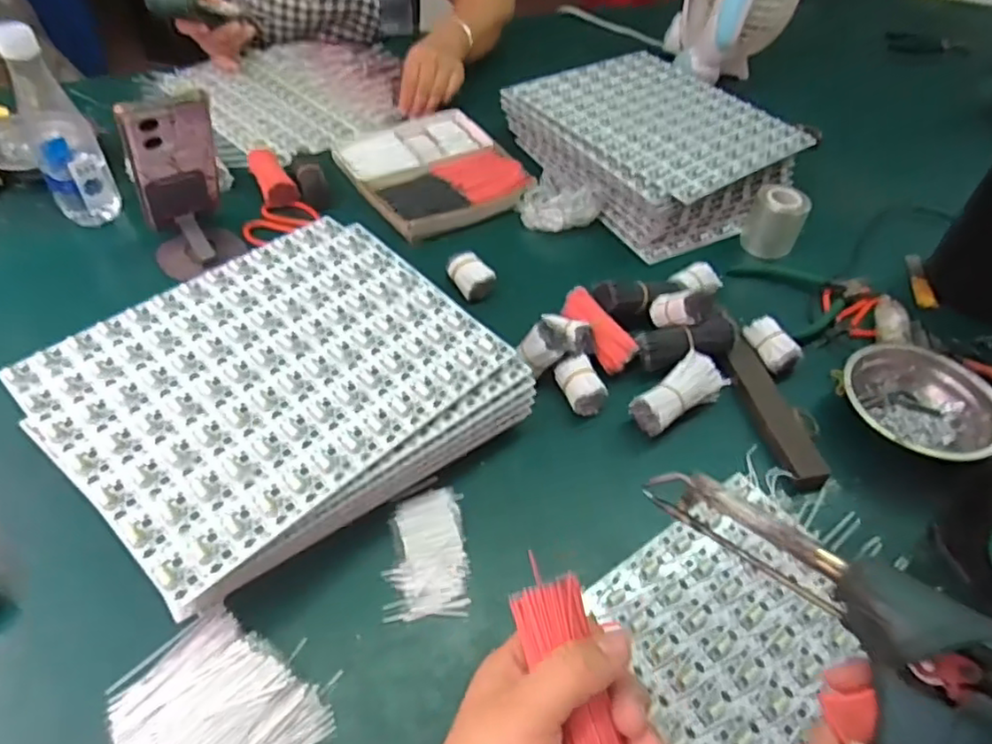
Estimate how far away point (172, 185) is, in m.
0.587
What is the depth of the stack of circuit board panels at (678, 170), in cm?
81.6
